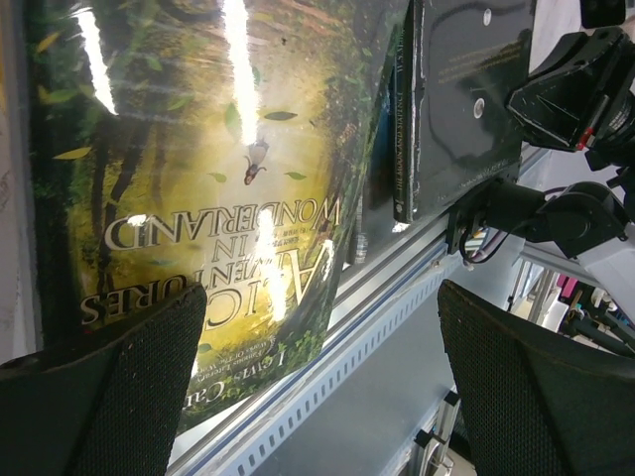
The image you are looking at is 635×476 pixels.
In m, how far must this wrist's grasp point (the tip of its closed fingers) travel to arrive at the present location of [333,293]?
0.081

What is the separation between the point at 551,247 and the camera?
81.2cm

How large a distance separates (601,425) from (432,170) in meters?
0.223

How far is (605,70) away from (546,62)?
0.157ft

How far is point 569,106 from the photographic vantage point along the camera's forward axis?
327 mm

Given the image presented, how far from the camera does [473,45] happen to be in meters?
0.250

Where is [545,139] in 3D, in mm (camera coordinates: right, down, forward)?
(197, -89, 341)

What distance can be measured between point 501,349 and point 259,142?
10.5 cm

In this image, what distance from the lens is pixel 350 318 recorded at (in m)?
0.359

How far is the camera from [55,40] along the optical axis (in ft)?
0.293

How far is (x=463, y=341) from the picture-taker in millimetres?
118

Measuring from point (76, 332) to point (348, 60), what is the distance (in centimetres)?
14.3

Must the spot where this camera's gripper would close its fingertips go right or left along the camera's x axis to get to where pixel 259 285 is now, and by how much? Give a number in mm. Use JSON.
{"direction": "left", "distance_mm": 27}

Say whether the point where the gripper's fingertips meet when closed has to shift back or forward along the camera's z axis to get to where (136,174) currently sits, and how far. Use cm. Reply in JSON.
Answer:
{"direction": "back", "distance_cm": 3.5}

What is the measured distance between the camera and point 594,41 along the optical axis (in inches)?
12.75

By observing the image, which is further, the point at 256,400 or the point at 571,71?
the point at 571,71

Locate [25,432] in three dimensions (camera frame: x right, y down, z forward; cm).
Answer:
(-4.7, 3.0, 6.0)

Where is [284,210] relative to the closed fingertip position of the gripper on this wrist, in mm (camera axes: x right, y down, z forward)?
(-15, -31, 20)

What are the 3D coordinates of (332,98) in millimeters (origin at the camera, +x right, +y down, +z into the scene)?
(4, -60, 165)

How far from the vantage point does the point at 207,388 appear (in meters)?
0.176

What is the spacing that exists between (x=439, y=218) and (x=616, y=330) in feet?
4.107

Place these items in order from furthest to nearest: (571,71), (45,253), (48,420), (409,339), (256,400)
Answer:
(409,339) → (571,71) → (256,400) → (45,253) → (48,420)

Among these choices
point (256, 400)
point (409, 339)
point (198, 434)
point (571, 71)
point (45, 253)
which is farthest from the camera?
point (409, 339)

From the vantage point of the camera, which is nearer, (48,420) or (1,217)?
(48,420)

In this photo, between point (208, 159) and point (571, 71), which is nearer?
point (208, 159)

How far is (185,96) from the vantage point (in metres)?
0.117

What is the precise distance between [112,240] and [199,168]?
0.036 meters
